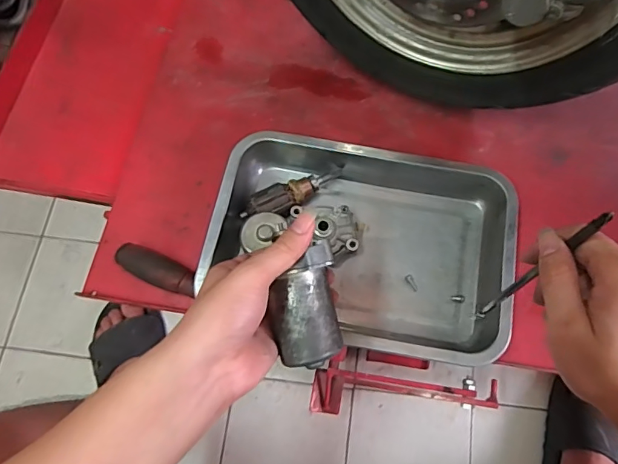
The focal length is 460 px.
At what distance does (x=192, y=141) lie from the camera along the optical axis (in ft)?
1.903

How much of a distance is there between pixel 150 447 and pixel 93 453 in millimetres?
28

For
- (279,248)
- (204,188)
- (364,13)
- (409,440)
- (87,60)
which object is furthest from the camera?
(409,440)

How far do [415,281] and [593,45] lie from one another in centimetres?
27.9

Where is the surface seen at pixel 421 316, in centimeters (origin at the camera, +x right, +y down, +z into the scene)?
(12.0, 9.0, 48.5)

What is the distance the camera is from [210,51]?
61.4 cm

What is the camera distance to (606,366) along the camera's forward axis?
0.811ft

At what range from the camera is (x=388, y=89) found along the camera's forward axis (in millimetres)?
579

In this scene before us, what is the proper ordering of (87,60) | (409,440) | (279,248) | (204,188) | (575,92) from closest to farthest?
(279,248)
(575,92)
(204,188)
(87,60)
(409,440)

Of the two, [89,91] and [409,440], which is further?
[409,440]

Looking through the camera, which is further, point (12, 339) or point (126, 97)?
point (12, 339)

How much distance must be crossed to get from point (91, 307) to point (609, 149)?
0.841m

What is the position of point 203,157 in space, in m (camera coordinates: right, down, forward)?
(-0.126, -0.089, 0.573)

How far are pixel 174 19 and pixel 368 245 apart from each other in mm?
401

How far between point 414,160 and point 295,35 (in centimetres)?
24.7

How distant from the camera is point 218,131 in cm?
57.8

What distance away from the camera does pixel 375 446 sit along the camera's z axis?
744 millimetres

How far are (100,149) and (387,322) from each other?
0.396m

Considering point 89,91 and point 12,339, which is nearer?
point 89,91

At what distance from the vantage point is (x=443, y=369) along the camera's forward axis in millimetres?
778

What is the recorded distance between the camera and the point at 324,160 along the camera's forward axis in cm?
54.4

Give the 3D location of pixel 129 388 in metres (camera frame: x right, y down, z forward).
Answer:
(-0.102, 0.090, 0.276)

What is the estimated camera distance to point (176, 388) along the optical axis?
280 millimetres
